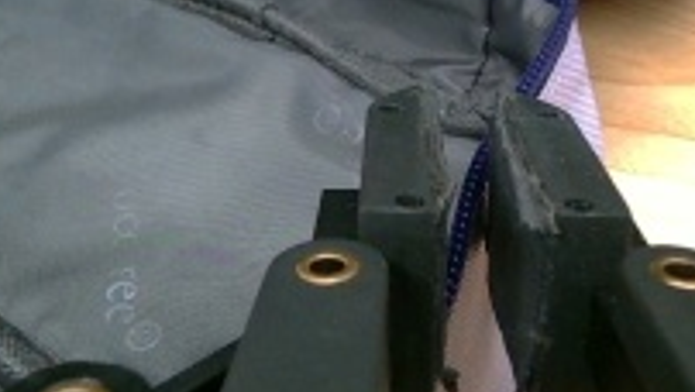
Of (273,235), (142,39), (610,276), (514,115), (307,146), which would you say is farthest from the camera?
(142,39)

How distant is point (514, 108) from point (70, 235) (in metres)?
0.10

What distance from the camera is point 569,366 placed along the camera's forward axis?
0.260ft

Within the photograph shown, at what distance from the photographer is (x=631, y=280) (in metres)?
0.07

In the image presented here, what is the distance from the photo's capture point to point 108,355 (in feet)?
0.40

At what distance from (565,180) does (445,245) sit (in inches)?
0.59

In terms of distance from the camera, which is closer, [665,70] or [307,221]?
[307,221]

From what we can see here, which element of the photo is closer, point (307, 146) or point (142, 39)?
point (307, 146)

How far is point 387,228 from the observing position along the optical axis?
76mm

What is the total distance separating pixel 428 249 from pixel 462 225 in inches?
0.83

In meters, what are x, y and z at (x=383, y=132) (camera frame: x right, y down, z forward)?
(0.005, -0.008, 0.092)

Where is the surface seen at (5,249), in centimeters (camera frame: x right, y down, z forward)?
(-6.5, 1.0, 14.8)

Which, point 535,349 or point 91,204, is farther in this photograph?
point 91,204

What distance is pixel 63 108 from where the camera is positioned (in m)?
0.17

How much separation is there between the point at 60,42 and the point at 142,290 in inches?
3.35

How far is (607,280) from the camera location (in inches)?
2.94

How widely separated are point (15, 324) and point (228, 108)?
61 mm

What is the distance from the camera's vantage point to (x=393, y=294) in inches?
3.07

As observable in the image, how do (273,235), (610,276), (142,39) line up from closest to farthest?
1. (610,276)
2. (273,235)
3. (142,39)

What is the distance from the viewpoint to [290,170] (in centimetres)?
15.4

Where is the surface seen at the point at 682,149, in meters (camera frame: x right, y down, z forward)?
(0.069, -0.010, 0.149)

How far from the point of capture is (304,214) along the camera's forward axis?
140 mm

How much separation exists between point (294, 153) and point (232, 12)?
46mm
